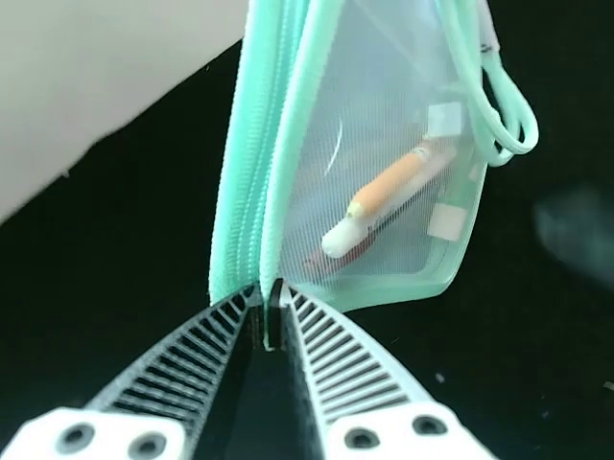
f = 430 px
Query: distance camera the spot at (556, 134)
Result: Approximately 12 inches.
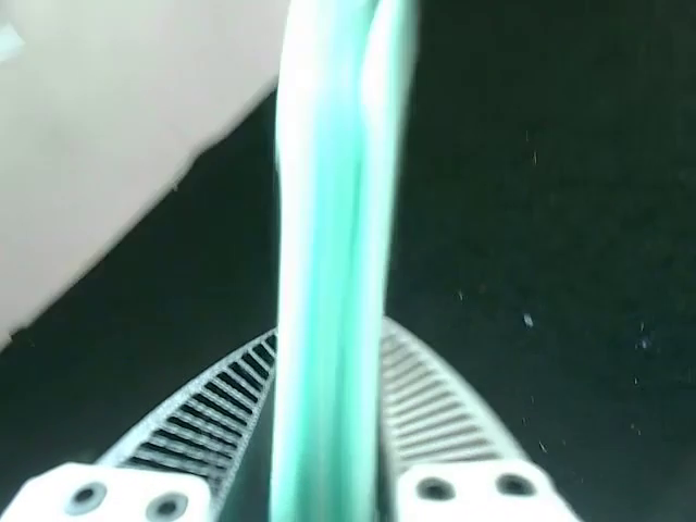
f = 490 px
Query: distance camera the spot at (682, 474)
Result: Approximately 9 inches.
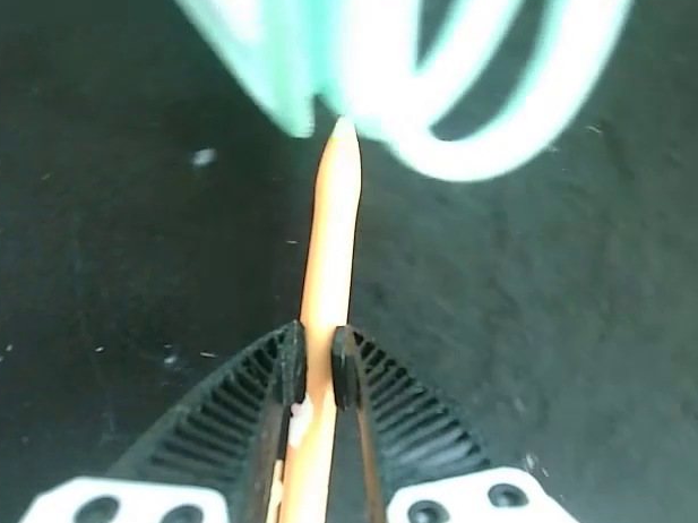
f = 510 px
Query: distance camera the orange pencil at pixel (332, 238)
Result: Approximately 5 inches.
